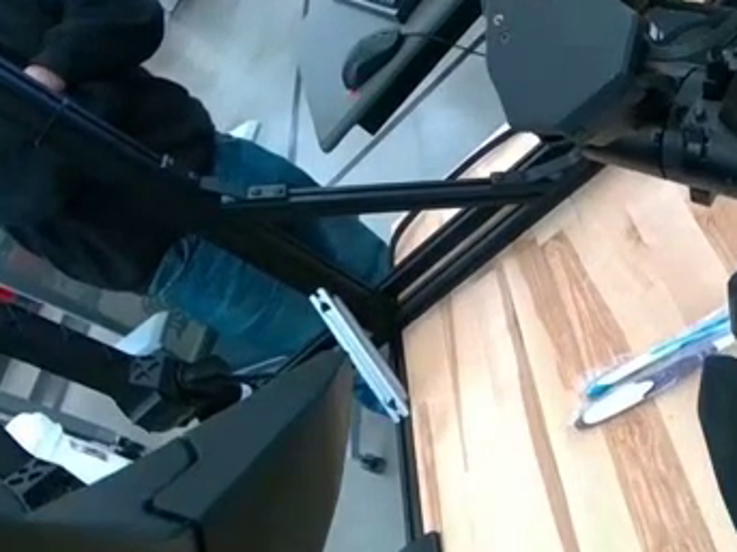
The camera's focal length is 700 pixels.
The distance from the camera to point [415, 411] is 672 millimetres.
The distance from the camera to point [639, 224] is 553 millimetres.
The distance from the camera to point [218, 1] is 5364 millimetres.
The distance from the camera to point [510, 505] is 525 millimetres.
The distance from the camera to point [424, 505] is 601 millimetres.
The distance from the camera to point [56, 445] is 3001 millimetres.
